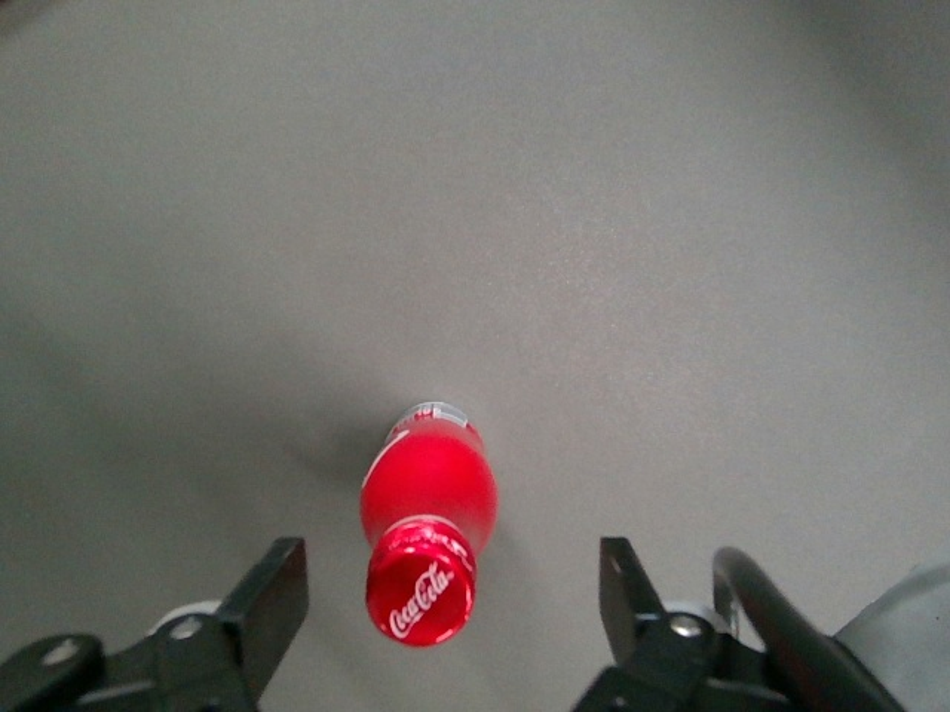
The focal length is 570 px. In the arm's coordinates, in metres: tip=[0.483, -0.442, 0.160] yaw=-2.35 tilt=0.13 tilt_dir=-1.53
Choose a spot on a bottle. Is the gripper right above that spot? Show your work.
Bottle: pixel (428, 512)
Spot straight below the gripper: (445, 553)
Error right in the image: about -0.005 m
Error up in the image: about 0.011 m
Image right, in the arm's axes = (cos(yaw), sin(yaw)) = (cos(-2.35), sin(-2.35)) = (-0.703, -0.711)
Image up, in the arm's axes = (-sin(yaw), cos(yaw)) = (0.711, -0.703)
Move = error right * image right + error up * image up = -0.005 * (-0.703, -0.711) + 0.011 * (0.711, -0.703) = (0.011, -0.004) m
Goal = tip + move = (0.483, -0.442) + (0.011, -0.004) = (0.494, -0.446) m
Length of the move = sqrt(0.011^2 + (-0.004)^2) = 0.012 m
Lined up (within 0.02 m)? 0.012 < 0.02, so yes
